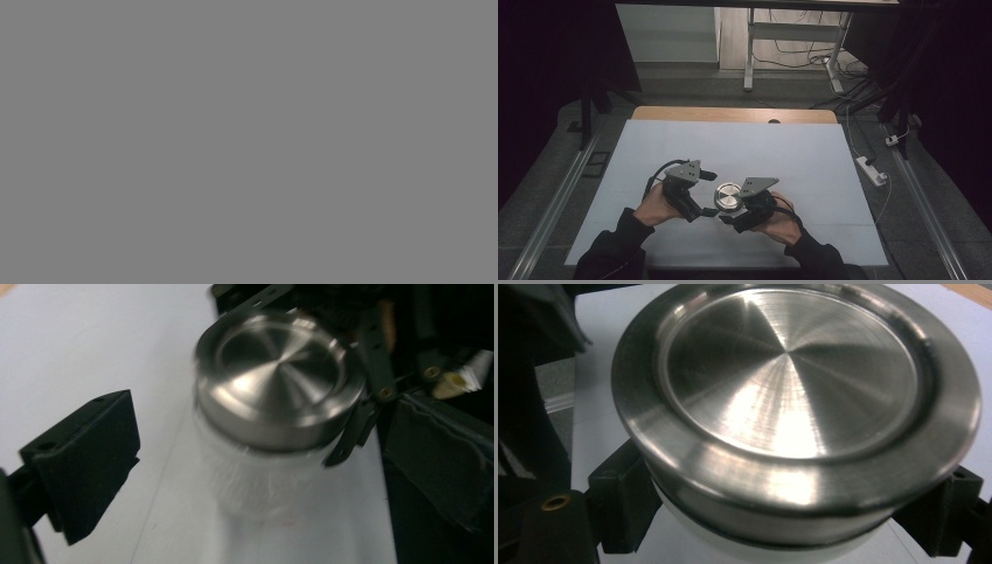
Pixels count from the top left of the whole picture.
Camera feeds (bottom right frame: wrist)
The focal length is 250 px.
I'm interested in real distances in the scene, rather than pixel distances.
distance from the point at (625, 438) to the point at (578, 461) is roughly 3.9 cm
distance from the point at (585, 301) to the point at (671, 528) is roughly 36.0 cm
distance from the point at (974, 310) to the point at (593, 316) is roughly 50.2 cm
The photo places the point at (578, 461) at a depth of 20.3 cm.
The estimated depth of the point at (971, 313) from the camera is 32.3 cm.
